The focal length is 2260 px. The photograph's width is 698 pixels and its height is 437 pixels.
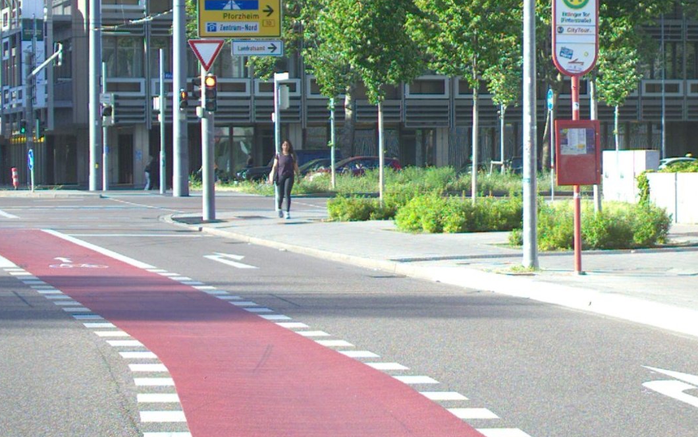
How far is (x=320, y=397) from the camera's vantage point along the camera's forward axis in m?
14.0

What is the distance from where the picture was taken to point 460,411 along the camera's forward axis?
1331 cm

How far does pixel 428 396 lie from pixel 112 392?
198cm

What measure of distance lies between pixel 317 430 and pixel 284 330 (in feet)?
22.4

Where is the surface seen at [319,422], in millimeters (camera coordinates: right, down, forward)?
(-166, 1145, 12770)

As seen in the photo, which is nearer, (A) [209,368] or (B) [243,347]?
(A) [209,368]

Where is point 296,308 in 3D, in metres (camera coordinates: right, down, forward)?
(-0.51, 0.86, 21.98)

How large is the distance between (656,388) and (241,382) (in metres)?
2.73

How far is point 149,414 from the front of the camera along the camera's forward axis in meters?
12.9

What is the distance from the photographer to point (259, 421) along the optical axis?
41.7ft

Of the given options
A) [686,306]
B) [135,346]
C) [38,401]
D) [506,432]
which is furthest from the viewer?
[686,306]

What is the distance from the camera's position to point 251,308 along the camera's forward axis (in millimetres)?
21830

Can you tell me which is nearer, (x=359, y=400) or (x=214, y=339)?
(x=359, y=400)

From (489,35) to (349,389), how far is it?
26397mm

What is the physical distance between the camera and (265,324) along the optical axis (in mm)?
19961

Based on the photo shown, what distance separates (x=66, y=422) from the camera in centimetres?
1256

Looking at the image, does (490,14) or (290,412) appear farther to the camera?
(490,14)

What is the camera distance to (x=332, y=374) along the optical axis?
50.8ft

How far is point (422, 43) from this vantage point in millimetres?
47827

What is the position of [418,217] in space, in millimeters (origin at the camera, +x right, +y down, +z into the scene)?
(1293, -25, 41827)

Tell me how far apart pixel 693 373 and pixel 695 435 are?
3477 millimetres

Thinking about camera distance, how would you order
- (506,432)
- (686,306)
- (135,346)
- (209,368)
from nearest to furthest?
(506,432)
(209,368)
(135,346)
(686,306)

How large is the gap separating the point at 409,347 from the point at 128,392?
3.88 m
